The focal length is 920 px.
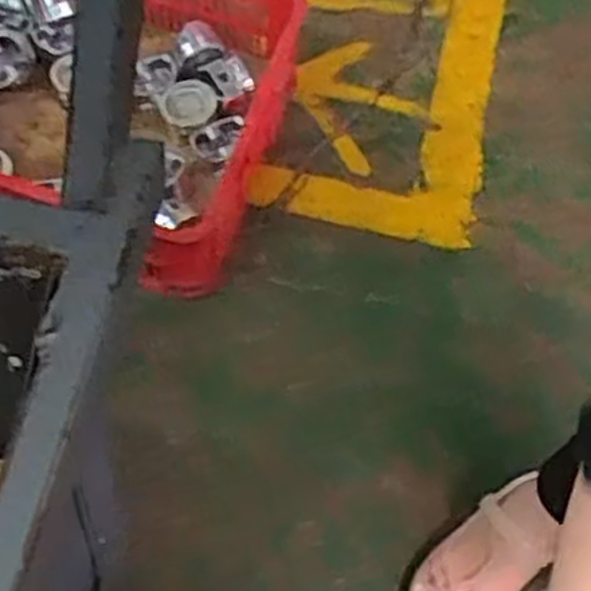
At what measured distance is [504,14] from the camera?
1.426 meters

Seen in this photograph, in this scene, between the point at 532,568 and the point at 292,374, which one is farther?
the point at 292,374

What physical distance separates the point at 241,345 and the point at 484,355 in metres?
0.305

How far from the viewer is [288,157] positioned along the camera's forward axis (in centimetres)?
128.0

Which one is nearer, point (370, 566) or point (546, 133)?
point (370, 566)

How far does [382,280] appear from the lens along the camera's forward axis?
1.217 m

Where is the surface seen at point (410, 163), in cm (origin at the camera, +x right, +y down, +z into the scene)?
(16.0, -18.4, 130.8)

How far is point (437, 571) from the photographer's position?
999mm

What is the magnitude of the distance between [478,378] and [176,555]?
0.429 meters

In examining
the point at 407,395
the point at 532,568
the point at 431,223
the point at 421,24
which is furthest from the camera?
the point at 421,24

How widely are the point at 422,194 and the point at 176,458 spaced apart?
50.2 cm

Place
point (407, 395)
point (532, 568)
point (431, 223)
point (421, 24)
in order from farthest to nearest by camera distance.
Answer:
point (421, 24), point (431, 223), point (407, 395), point (532, 568)

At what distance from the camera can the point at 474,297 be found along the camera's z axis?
3.966 ft

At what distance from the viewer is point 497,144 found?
4.369 feet

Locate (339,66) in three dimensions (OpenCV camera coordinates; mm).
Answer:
(64, -338, 1386)

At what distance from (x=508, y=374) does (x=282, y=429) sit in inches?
11.35

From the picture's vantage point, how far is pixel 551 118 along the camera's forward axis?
1.345 m

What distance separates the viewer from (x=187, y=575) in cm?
101.3

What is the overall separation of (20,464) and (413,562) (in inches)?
30.00

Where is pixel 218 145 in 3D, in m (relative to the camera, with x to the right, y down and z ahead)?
(-0.103, -0.198, 1.226)

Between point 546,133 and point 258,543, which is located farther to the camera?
point 546,133

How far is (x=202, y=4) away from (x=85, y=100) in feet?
0.654

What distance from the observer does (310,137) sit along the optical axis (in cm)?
130.7
